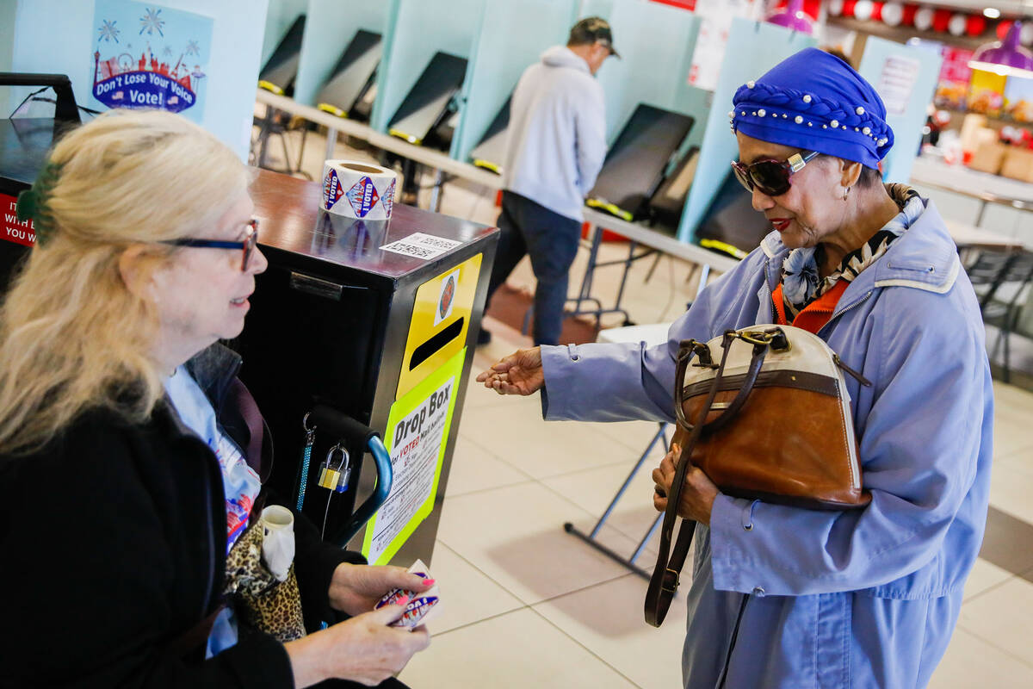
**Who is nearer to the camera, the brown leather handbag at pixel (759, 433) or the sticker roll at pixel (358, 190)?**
brown leather handbag

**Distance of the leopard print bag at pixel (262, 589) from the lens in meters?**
2.15

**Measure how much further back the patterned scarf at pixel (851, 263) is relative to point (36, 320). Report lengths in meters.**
0.48

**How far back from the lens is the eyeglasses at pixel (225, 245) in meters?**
2.00

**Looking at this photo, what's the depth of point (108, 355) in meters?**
1.91

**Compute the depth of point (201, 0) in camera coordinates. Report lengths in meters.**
3.00

